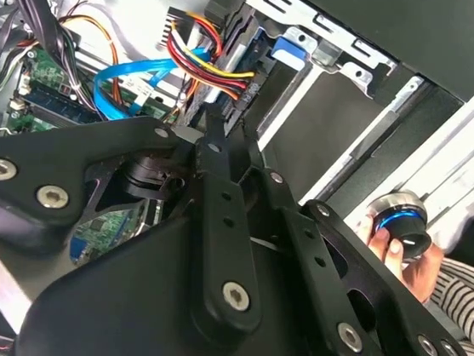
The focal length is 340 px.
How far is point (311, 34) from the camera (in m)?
0.161
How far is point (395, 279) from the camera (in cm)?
9.4
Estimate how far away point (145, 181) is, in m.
0.108
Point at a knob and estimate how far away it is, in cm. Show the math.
Position in the image: (401, 229)
Endpoints: (394, 191), (406, 262)
Apparent span = sqrt((406 - 394)^2 + (262 - 191)^2) = 72 px
Physical span: about 8.5 cm
Depth = focal length * physical span / apparent span = 340 * 8.5 / 72 = 40.1 cm
